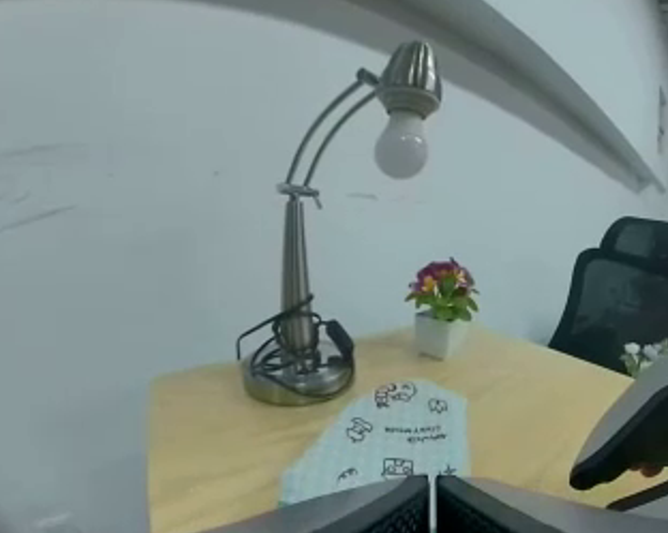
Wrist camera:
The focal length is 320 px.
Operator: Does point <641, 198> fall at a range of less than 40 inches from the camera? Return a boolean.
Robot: false
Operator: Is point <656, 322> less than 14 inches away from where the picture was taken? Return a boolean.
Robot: false
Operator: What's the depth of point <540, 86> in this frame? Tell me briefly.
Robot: By my estimate, point <540, 86> is 39.5 inches from the camera.
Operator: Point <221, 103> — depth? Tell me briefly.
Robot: The depth of point <221, 103> is 23.0 inches.
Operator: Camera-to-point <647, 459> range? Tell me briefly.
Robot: The photo places point <647, 459> at a depth of 4.3 inches.
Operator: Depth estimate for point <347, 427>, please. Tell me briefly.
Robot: Point <347, 427> sits 9.4 inches from the camera.
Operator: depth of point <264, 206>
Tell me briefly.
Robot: Point <264, 206> has a depth from the camera of 25.7 inches.
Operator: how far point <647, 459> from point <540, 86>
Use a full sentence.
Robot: Taking depth into account, point <647, 459> and point <540, 86> are 52.8 inches apart.
